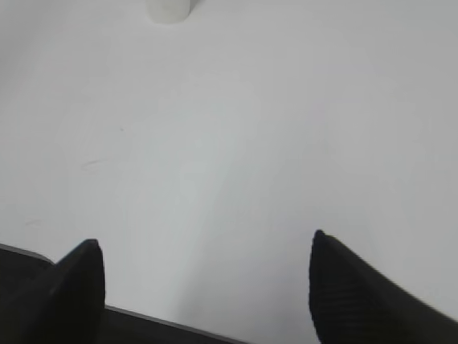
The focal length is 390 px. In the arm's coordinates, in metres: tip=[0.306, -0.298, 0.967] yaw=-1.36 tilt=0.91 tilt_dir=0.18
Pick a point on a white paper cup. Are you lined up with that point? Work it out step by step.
White paper cup: at (180, 12)
Going straight down, the gripper lands at: (193, 336)
Offset right in the image ≈ -0.016 m
Offset up in the image ≈ 0.368 m
Image right, in the arm's axes = (cos(yaw), sin(yaw)) = (cos(-1.36), sin(-1.36)) = (0.209, -0.978)
Image up, in the arm's axes = (-sin(yaw), cos(yaw)) = (0.978, 0.209)
Move = offset right × image right + offset up × image up = -0.016 × (0.209, -0.978) + 0.368 × (0.978, 0.209) = (0.357, 0.093) m
Goal = tip + move = (0.306, -0.298) + (0.357, 0.093) = (0.663, -0.205) m
Distance to move = √(0.357² + 0.093²) = 0.369 m
Lined up (within 0.02 m)? 0.369 ≥ 0.02, so no
